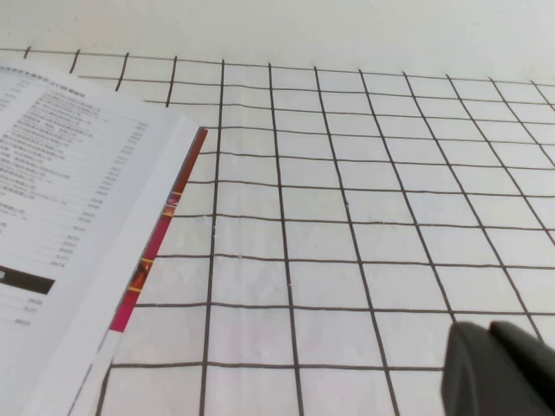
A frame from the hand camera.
Guess how far the point at <189, 335> is from the lens. In millimeters, please. Leave out the unit.
289
From the camera, how far is the point at <233, 280>? In millimeters, please. Leave out the unit.
323
How far into the scene is the point at <333, 388>, counting from the camera? In millimeters, please. Leave out the unit.
275
